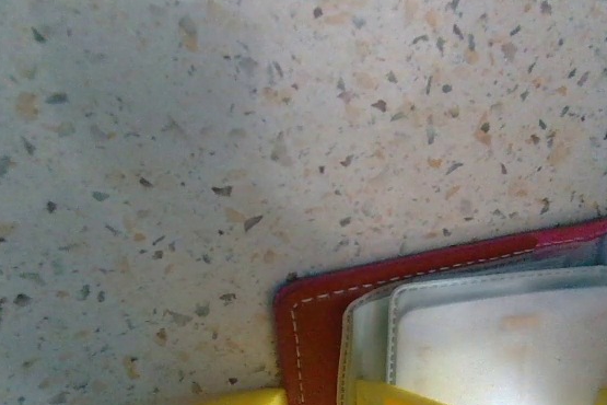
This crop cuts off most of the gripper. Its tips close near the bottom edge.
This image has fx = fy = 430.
Gripper-to-card holder seen at (308, 355) alignment offset, please. Tell me briefly.

0.002 m left and 0.016 m up.

